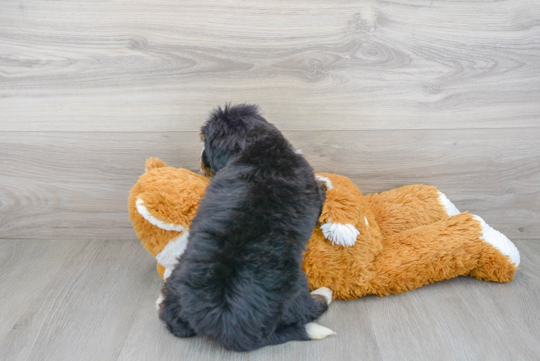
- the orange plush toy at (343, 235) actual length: 53.0 cm.
